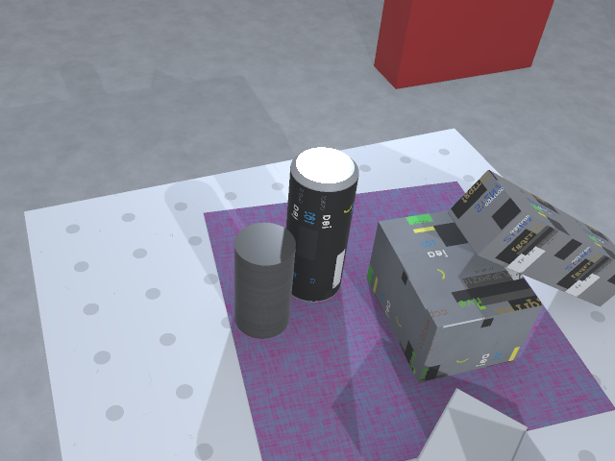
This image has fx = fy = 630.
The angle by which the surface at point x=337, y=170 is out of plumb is 90 degrees.
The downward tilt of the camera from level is 43 degrees.
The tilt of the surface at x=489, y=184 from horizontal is 57 degrees.
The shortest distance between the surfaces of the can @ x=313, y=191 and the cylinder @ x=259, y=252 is 0.010m.
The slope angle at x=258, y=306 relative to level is 90 degrees.
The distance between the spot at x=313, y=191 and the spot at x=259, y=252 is 0.061m.
